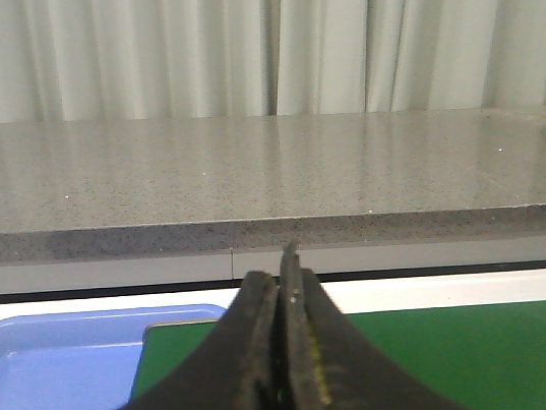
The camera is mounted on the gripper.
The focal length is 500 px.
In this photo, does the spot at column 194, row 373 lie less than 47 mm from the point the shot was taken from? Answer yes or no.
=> no
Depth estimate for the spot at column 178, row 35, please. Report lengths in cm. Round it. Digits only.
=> 115
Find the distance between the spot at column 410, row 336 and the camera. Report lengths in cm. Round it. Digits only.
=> 43
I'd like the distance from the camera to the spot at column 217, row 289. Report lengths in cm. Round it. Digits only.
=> 65
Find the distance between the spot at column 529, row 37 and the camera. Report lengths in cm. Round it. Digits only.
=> 122
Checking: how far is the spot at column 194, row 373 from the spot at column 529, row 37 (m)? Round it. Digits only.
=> 1.39
